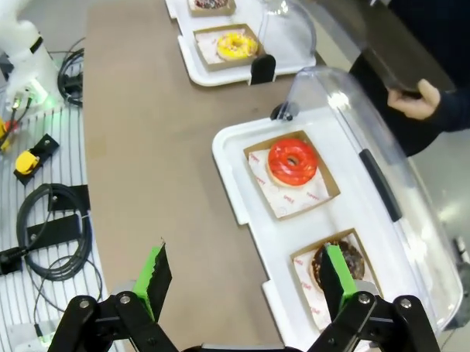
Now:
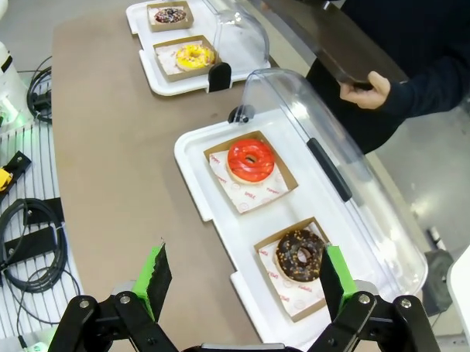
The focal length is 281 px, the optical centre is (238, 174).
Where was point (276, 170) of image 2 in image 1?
[318, 175]
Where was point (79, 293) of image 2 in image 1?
[101, 285]
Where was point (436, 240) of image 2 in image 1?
[461, 252]
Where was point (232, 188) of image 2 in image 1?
[271, 190]
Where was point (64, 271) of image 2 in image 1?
[87, 261]
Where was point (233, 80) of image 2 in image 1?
[277, 73]
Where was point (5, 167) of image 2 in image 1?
[31, 150]
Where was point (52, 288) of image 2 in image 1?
[73, 277]
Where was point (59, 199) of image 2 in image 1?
[86, 186]
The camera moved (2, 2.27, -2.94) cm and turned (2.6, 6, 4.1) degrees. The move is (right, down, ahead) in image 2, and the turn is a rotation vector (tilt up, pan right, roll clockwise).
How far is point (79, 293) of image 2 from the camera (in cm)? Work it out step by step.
Match in image 1: (101, 285)
Lens distortion: too large to triangulate
Estimated depth ≈ 50.1 cm
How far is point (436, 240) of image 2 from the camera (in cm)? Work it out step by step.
Match in image 1: (461, 252)
Lens distortion: too large to triangulate
Estimated depth ≈ 153.9 cm
